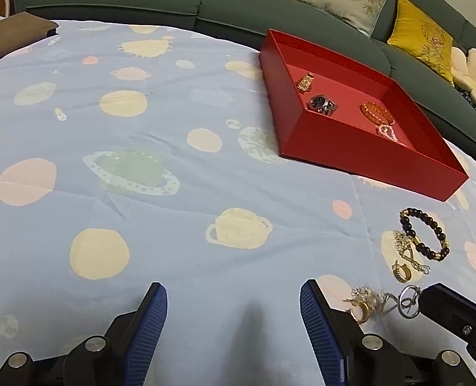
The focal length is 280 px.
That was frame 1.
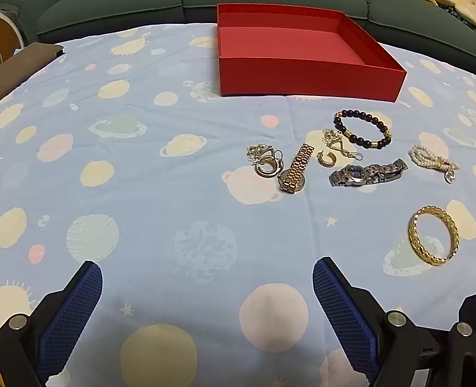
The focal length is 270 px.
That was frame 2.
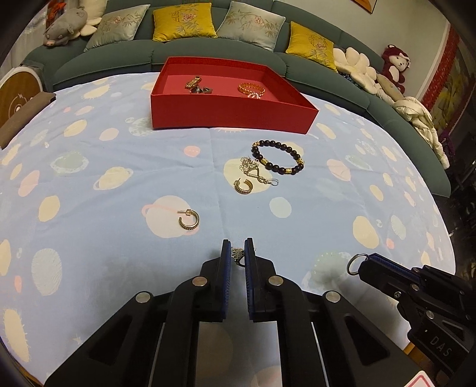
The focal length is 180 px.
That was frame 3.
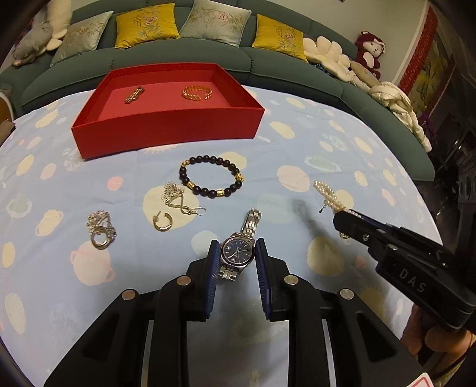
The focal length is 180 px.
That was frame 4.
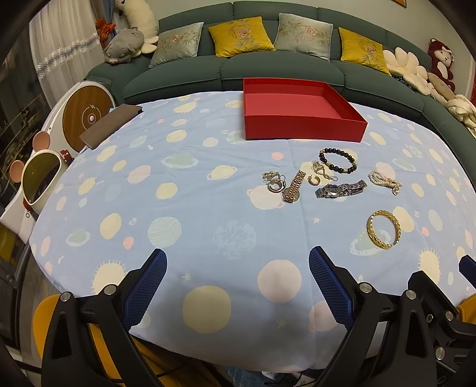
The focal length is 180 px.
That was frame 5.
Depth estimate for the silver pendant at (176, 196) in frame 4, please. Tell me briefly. Maybe 6.7 inches.
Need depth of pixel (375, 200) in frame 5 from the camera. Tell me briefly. Maybe 8.8 inches.
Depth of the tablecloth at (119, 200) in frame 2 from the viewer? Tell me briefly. 8.6 inches from the camera.
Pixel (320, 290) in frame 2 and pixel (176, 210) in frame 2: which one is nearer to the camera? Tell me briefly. Pretty sure it's pixel (320, 290) in frame 2.
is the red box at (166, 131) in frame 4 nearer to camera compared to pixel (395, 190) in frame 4 Yes
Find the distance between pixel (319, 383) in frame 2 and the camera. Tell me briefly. 5.5 inches or so.
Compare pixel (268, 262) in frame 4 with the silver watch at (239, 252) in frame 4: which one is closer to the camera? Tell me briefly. The closer one is pixel (268, 262) in frame 4.
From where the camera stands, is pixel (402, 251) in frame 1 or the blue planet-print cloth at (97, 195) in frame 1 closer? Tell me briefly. I'd say the blue planet-print cloth at (97, 195) in frame 1.
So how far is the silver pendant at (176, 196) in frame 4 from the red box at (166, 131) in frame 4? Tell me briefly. About 3.2 inches apart.
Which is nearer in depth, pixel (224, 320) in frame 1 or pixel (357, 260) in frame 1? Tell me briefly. Should be pixel (224, 320) in frame 1.
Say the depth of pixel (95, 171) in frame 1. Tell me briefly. Maybe 7.0 inches.
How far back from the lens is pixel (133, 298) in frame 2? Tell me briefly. 6.8 inches, roughly.
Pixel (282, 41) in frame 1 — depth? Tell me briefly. It's 14.8 inches away.
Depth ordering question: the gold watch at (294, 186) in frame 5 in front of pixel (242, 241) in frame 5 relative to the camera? No
